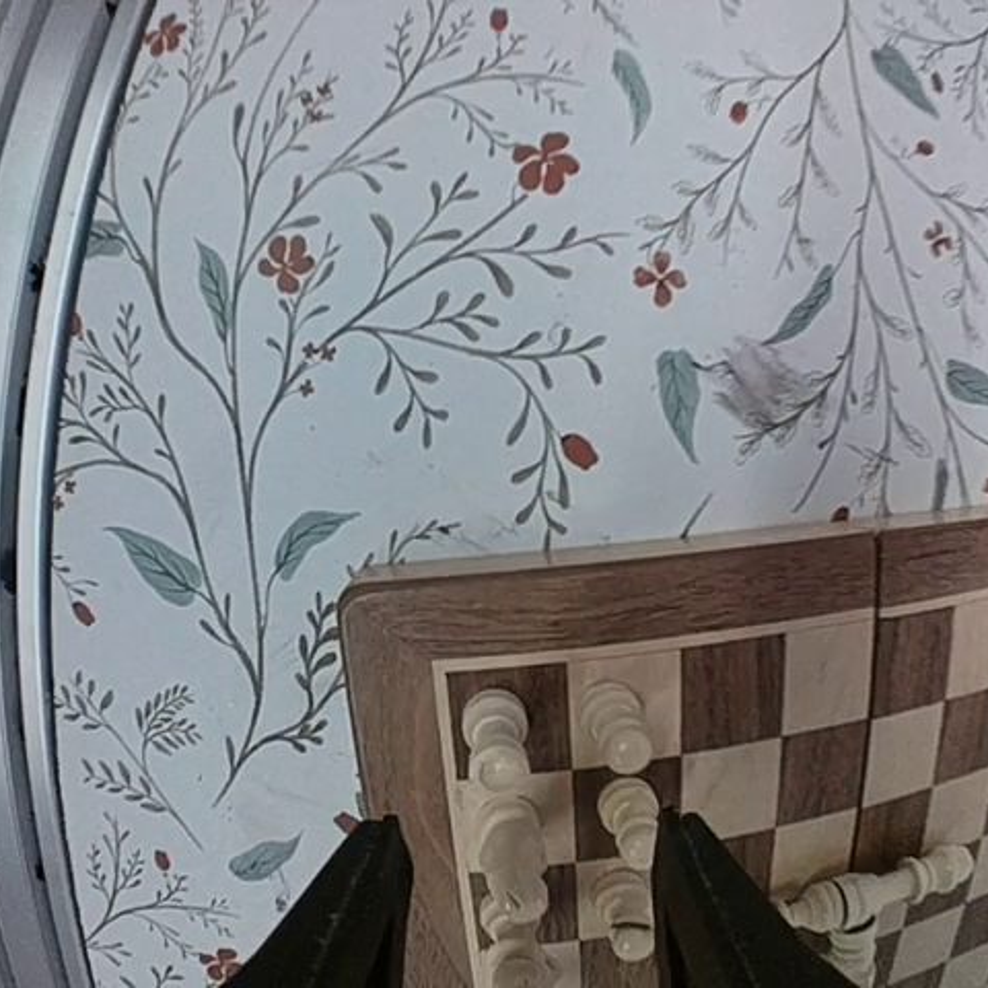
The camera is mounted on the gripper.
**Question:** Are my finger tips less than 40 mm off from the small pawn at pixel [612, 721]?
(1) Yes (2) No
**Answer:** (2) No

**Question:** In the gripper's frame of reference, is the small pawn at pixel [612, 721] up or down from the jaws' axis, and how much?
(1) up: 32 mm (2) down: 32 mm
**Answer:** (2) down: 32 mm

